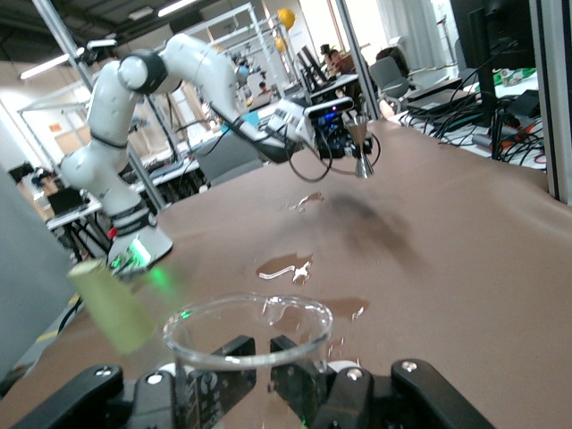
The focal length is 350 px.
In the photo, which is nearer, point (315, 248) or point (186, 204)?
point (315, 248)

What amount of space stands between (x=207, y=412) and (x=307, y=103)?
772mm

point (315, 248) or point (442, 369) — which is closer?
point (442, 369)

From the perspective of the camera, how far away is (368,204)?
0.89 metres

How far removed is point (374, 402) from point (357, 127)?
67.5cm

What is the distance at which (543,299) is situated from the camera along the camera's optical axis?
1.454 ft

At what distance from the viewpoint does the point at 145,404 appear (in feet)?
0.32

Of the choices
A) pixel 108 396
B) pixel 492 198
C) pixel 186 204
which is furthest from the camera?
pixel 186 204

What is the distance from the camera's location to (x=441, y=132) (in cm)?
113.0

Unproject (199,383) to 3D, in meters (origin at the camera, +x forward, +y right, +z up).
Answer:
(0.102, -0.026, -0.050)

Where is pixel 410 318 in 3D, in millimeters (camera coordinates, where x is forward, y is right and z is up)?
(502, 179, -150)

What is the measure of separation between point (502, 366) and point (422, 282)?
0.18 m

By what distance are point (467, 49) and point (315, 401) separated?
139.8 centimetres

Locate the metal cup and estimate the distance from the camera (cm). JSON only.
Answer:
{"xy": [362, 157], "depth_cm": 75.5}

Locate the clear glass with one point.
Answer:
(248, 332)

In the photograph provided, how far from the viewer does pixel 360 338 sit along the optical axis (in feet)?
1.66

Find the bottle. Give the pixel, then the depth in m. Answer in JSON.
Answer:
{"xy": [113, 303], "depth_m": 0.527}

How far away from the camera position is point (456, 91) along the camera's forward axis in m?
1.38

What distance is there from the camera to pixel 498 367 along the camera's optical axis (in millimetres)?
389

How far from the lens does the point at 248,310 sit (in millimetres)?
189
